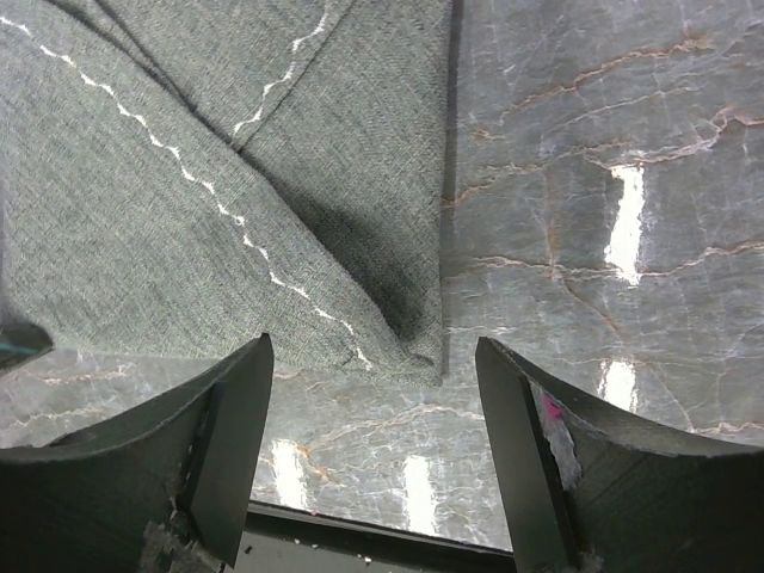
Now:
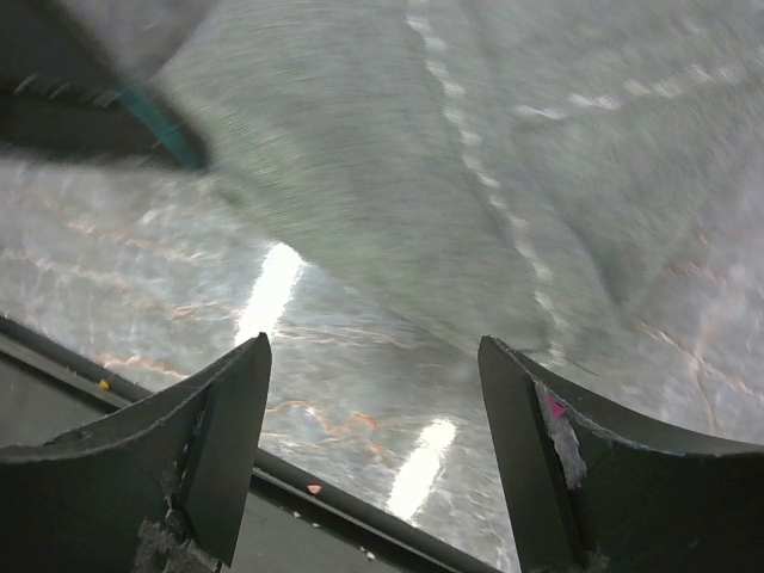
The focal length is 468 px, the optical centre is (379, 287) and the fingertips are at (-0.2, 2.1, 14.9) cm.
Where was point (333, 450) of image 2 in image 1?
[291, 482]
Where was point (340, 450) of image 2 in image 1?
[296, 480]
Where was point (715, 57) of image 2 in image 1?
out of view
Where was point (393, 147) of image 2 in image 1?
[167, 233]
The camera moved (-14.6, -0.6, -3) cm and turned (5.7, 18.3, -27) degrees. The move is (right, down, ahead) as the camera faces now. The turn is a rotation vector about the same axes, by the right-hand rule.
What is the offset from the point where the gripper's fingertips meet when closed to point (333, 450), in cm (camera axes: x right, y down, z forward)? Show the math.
Match in image 1: (291, 482)
Lens distortion: small
With the camera's turn undone = (291, 482) rotated by (-5.7, -18.3, 27) degrees = (3, 460)
Parallax in x = 3 − 333 = -330 px
Pixels from centre = 3 − 379 = -376 px
Depth = (focal length × move right − pixels from centre × move ahead) / parallax = (468 × (-14.6) − (-376) × (-3)) / (-330) = (-6832.8 − 1128) / (-330) = -7960.8 / (-330) = 24.1 cm
Right of the camera = (x − centre x) × depth / focal length = (333 − 379) × 24.1 / 468 = -2.4 cm
Down from the camera = (y − centre y) × depth / focal length = (450 − 287) × 24.1 / 468 = 8.4 cm
From the fingertips = (right, down, depth) − fingertips = (-2.4, 8.4, 24.1) − (-0.2, 2.1, 14.9) = (-2.2, 6.3, 9.2) cm
Between the fingers? no
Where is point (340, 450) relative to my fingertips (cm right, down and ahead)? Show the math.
Match in image 1: (296, 480)
Lens distortion: small
With the camera's turn undone = (296, 480) rotated by (-5.7, -18.3, 27) degrees = (10, 460)
Parallax in x = 10 − 340 = -330 px
Pixels from centre = 10 − 379 = -369 px
Depth = (focal length × move right − pixels from centre × move ahead) / parallax = (468 × (-14.6) − (-369) × (-3)) / (-330) = (-6832.8 − 1107) / (-330) = -7939.8 / (-330) = 24.1 cm
Right of the camera = (x − centre x) × depth / focal length = (340 − 379) × 24.1 / 468 = -2.0 cm
Down from the camera = (y − centre y) × depth / focal length = (450 − 287) × 24.1 / 468 = 8.4 cm
From the fingertips = (right, down, depth) − fingertips = (-2.0, 8.4, 24.1) − (-0.2, 2.1, 14.9) = (-1.8, 6.3, 9.2) cm
Between the fingers? no
